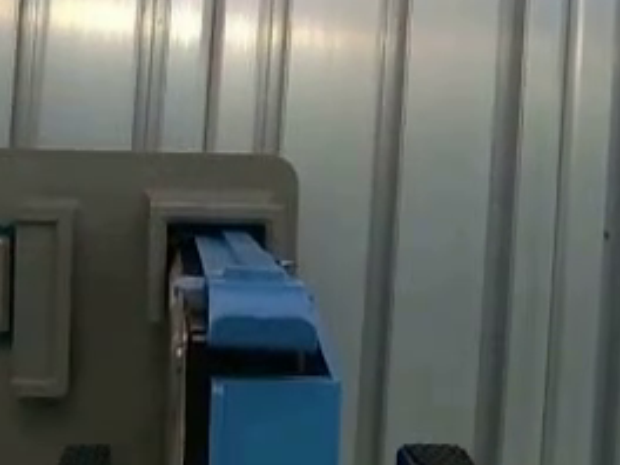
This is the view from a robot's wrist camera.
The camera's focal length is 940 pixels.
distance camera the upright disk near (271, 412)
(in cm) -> 15.0
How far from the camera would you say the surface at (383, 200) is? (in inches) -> 12.5
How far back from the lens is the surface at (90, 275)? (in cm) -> 29.2
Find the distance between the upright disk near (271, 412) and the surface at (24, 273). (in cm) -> 15.7
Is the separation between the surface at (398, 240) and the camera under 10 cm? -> no
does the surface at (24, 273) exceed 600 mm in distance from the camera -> no
